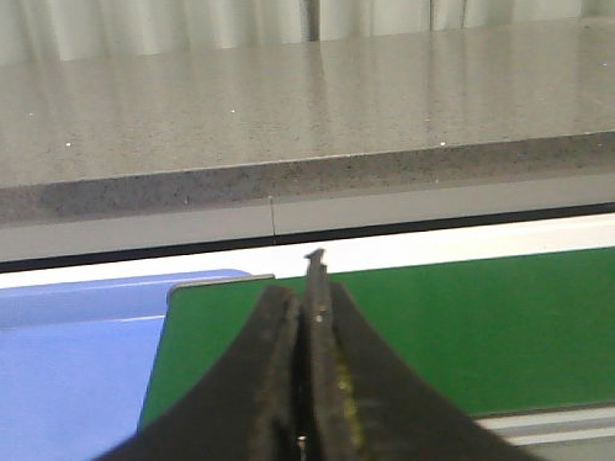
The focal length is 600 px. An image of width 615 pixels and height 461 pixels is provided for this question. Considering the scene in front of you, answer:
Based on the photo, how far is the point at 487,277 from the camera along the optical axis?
0.43 m

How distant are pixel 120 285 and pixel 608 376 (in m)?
0.38

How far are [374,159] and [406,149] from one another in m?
0.03

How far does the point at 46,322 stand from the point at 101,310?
0.160 feet

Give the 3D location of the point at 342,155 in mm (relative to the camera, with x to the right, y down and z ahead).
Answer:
(34, -73, 588)

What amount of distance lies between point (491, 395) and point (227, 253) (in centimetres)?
34.5

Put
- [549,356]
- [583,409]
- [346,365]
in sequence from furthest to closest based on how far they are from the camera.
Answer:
[549,356] > [583,409] > [346,365]

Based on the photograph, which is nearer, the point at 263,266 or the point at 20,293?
the point at 20,293

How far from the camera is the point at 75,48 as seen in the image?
108.8cm

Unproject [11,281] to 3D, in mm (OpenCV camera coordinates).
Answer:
(-292, 50, 604)

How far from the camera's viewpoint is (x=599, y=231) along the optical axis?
0.60 metres

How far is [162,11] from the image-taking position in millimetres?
1066

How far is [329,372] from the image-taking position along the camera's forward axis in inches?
3.40

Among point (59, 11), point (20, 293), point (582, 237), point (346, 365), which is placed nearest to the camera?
point (346, 365)

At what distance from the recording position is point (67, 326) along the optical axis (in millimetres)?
531

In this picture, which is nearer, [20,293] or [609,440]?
[609,440]

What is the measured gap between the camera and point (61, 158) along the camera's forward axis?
0.64 m

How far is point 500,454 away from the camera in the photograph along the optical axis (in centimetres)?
6.7

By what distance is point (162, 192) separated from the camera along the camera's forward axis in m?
0.59

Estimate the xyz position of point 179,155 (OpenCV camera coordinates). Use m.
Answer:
(-0.133, -0.077, 0.620)

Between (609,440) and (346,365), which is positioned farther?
(609,440)

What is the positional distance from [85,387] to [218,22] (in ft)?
2.57

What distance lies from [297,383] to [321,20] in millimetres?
1076
